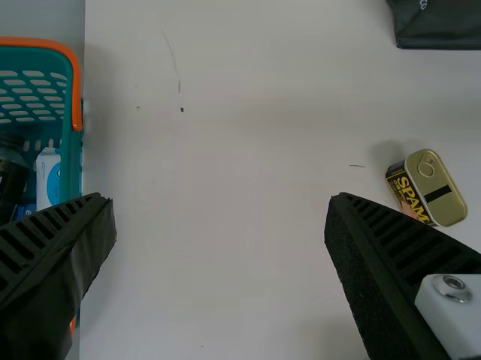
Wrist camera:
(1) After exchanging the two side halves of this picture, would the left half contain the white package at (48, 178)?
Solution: no
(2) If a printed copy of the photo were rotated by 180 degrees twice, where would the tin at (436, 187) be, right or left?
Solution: right
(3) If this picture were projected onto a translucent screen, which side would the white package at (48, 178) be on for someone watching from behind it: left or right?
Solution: right
